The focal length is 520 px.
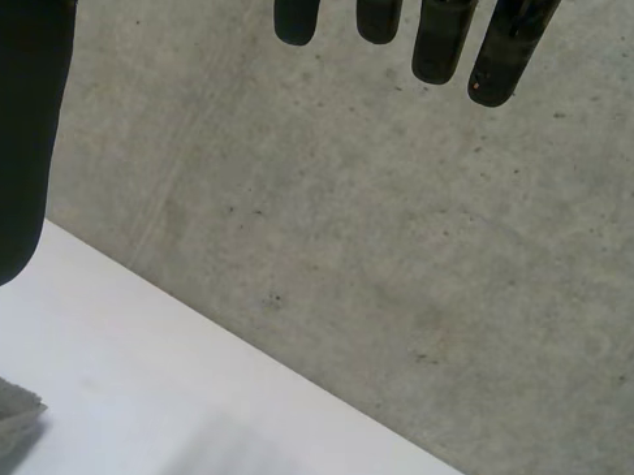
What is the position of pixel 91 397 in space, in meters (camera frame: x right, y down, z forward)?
(-0.207, 0.147, 0.460)

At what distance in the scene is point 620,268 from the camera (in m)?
0.631

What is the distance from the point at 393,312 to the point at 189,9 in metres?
0.484

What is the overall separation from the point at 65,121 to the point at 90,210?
0.134 meters

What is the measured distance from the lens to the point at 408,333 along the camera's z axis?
2.236 feet

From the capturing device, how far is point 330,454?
1.912 ft

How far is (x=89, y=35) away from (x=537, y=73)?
0.591 metres

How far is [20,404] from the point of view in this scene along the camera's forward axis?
1.234ft

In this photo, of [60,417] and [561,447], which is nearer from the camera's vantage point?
[60,417]

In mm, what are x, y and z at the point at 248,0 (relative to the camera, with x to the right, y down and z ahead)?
(-90, -308, 649)

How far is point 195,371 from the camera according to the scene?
1.916 feet

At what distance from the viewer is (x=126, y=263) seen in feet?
2.400

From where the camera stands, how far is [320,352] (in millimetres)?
704

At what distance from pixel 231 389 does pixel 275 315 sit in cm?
14.2

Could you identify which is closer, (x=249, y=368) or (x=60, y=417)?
(x=60, y=417)

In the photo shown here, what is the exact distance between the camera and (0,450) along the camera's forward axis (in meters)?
0.348

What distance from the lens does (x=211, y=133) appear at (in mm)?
684

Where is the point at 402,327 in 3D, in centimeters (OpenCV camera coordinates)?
(11.0, 11.6, 68.1)

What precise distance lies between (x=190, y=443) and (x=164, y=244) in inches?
12.52

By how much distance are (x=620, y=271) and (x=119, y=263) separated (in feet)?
2.148
